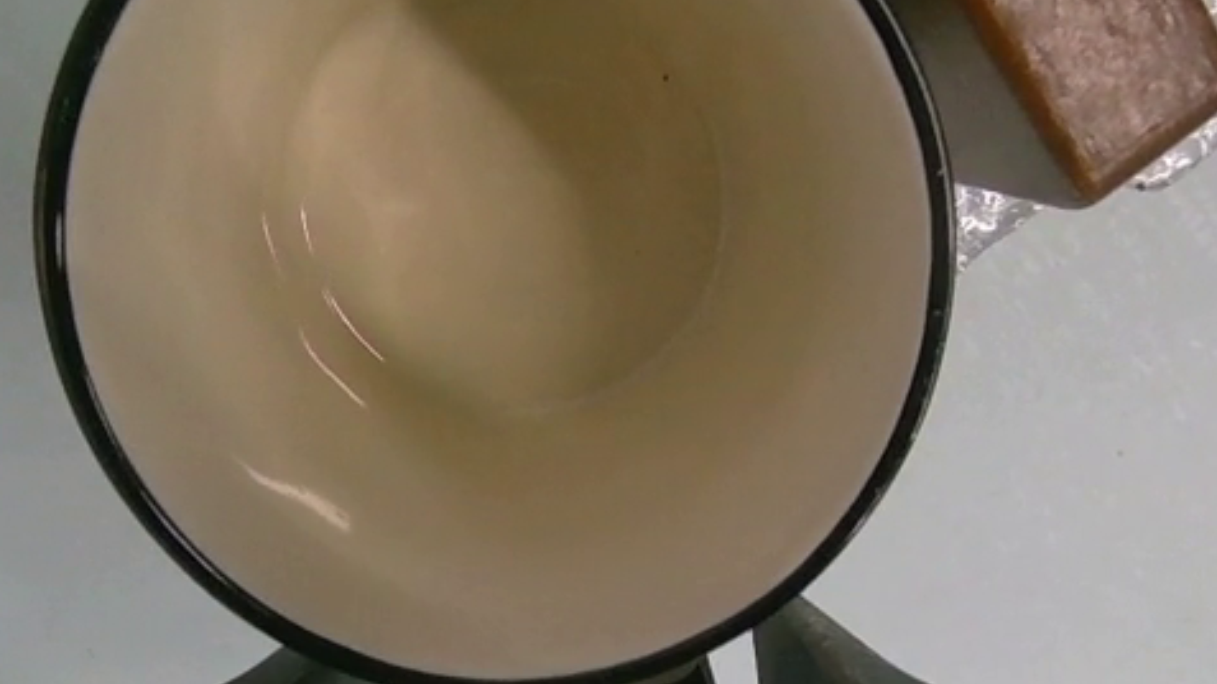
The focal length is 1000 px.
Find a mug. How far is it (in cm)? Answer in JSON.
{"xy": [498, 215], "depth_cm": 15.2}
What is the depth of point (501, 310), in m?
0.16
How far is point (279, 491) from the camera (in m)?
0.11
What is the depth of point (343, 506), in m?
0.12
